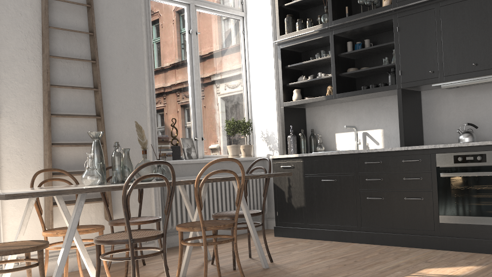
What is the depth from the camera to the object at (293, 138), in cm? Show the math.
Edges: (291, 125), (292, 154)
Actual span across the line of sight ≈ 34.5 cm
Apparent span = √((292 − 291)² + (154 − 125)²) = 29 px
Focal length ≈ 510 px
Distance = focal length × actual span ÷ apparent span = 510 × 34.5 ÷ 29 = 606.7 cm
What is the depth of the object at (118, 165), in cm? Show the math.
Edges: (116, 141), (117, 183)
Actual span across the line of sight ≈ 30.3 cm
Apparent span = √((117 − 116)² + (183 − 141)²) = 42 px
Distance = focal length × actual span ÷ apparent span = 510 × 30.3 ÷ 42 = 367.9 cm
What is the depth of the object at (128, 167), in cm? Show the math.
Edges: (125, 148), (125, 181)
Actual span across the line of sight ≈ 25.5 cm
Apparent span = 181 − 148 = 33 px
Distance = focal length × actual span ÷ apparent span = 510 × 25.5 ÷ 33 = 394.1 cm
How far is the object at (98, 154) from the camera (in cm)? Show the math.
Edges: (98, 131), (101, 183)
Actual span across the line of sight ≈ 38.2 cm
Apparent span = √((101 − 98)² + (183 − 131)²) = 52 px
Distance = focal length × actual span ÷ apparent span = 510 × 38.2 ÷ 52 = 374.7 cm
